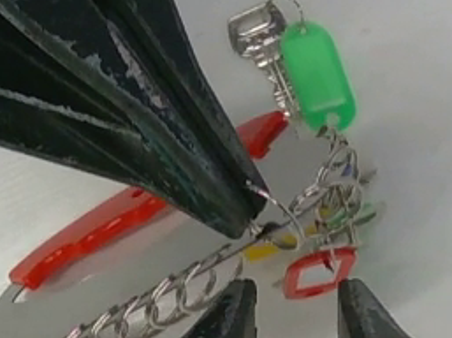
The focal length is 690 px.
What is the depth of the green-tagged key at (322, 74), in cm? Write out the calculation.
Physical span ≈ 2.1 cm
Edge pixels: (292, 85), (342, 68)
Apparent span = √((342 - 292)² + (85 - 68)²) = 53 px
Distance = focal length · physical span / apparent span = 690 · 2.1 / 53 = 27.3 cm
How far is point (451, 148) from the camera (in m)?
0.27
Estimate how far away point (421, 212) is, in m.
0.26
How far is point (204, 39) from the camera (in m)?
0.28
